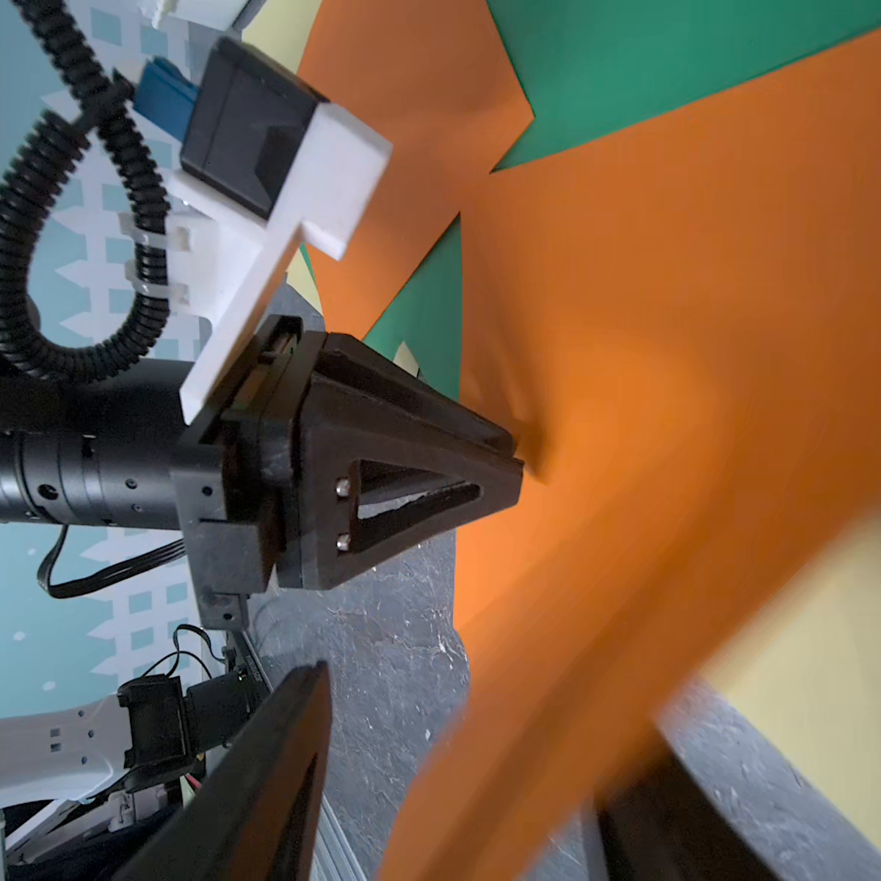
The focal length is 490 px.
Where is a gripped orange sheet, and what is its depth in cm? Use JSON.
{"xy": [876, 203], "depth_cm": 10.5}
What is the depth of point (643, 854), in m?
0.064
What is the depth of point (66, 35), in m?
0.113
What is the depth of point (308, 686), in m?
0.091
